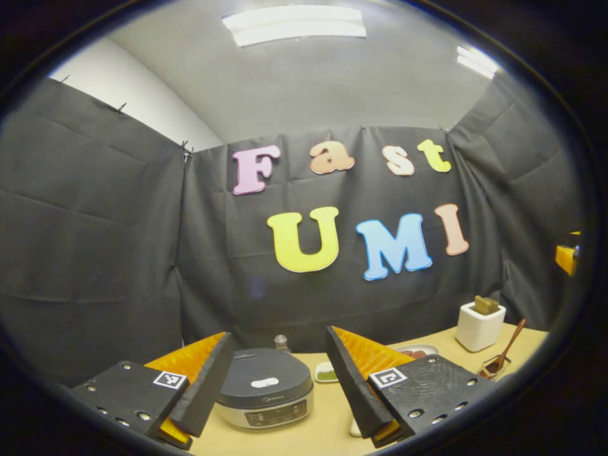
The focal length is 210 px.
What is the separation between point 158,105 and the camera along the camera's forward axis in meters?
1.610

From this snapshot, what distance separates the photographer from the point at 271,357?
0.401 metres

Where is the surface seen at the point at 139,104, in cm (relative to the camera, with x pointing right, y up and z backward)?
(-181.6, 166.6, -130.0)

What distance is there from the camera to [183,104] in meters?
2.157

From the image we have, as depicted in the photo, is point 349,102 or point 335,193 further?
point 349,102

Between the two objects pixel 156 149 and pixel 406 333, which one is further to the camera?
pixel 156 149

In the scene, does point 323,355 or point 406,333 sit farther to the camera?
point 406,333

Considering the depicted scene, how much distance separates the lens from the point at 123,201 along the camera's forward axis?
69.5cm

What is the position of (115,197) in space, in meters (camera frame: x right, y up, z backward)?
(-0.894, 0.177, -0.643)

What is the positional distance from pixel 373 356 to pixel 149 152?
1428mm

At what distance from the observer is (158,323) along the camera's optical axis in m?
0.705

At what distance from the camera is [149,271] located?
2.530 ft

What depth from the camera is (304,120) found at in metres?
2.745

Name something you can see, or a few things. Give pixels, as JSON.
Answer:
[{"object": "rice cooker", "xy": [266, 396]}, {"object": "counter", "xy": [329, 425]}]

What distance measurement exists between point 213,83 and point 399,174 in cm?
279.4

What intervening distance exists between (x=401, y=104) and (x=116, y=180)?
331.5 cm

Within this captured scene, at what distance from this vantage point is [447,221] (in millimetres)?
949

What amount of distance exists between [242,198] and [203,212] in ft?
0.842
